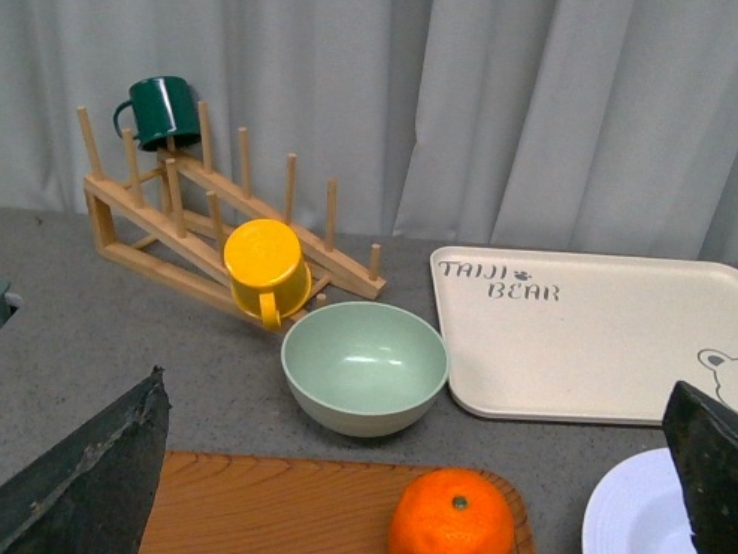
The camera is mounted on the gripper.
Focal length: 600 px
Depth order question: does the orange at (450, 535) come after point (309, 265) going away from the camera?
nope

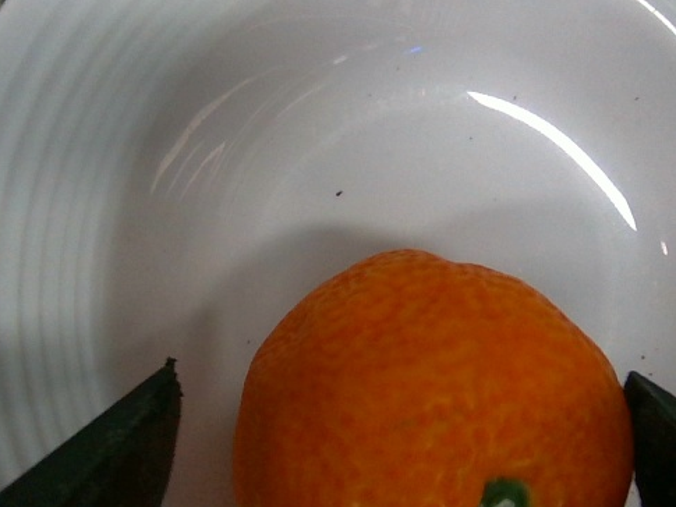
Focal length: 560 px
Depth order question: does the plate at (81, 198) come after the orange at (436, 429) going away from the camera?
yep

